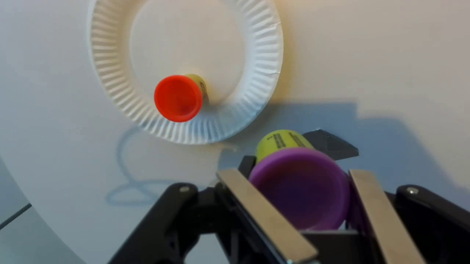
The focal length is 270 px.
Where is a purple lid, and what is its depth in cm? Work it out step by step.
Pixel: (297, 177)
Opposite edges: (274, 153), (342, 222)
Size in the image = sqrt((342 - 274)**2 + (222 - 153)**2) = 97 px
True size ~ 4.6 cm
Distance = focal length * true size / size in the image = 270 * 4.6 / 97 = 12.8 cm
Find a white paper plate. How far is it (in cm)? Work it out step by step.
Pixel: (213, 39)
Opposite edges: (96, 72), (279, 72)
Size in the image = 279 - 96 = 183 px
True size ~ 21.8 cm
Distance = focal length * true size / size in the image = 270 * 21.8 / 183 = 32.2 cm
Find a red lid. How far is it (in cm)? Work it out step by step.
Pixel: (177, 95)
Opposite edges: (154, 98), (202, 98)
Size in the image = 202 - 154 = 48 px
True size ~ 5.1 cm
Distance = focal length * true size / size in the image = 270 * 5.1 / 48 = 28.7 cm
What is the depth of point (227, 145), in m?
0.36
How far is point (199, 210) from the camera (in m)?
0.11
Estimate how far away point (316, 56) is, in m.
0.29
